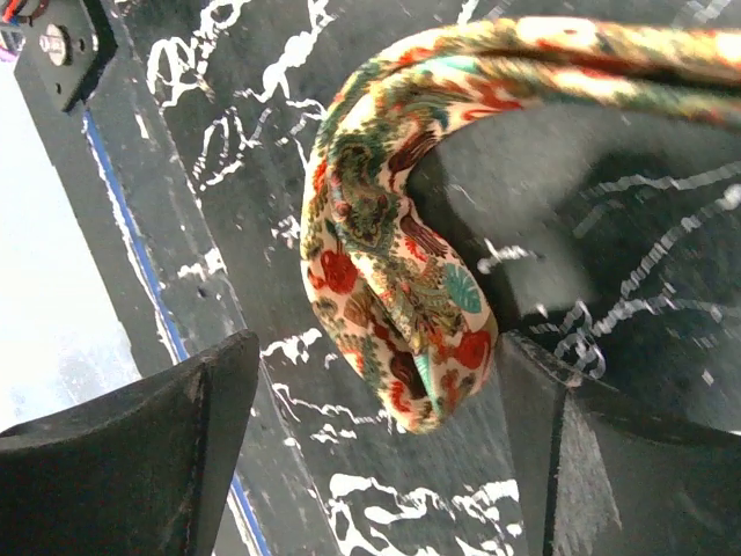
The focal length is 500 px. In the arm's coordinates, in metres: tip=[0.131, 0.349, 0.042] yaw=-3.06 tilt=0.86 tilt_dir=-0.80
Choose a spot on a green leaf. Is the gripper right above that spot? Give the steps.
Green leaf: at (460, 284)
Spot straight below the gripper: (374, 342)
Gap right in the picture ≈ 0.021 m
Gap up in the picture ≈ 0.018 m
Picture right, in the arm's axes = (cos(yaw), sin(yaw)) = (cos(-3.06), sin(-3.06)) = (-0.997, -0.082)
Picture up, in the arm's axes = (-sin(yaw), cos(yaw)) = (0.082, -0.997)
Move = gap right * picture right + gap up * picture up = 0.021 * (-0.997, -0.082) + 0.018 * (0.082, -0.997) = (-0.019, -0.020) m
Target = tip + move = (0.131, 0.349) + (-0.019, -0.020) = (0.112, 0.329) m
Length of the move = sqrt((-0.019)^2 + (-0.020)^2) = 0.028 m
Lined up (within 0.02 m)? 0.028 >= 0.02, so no
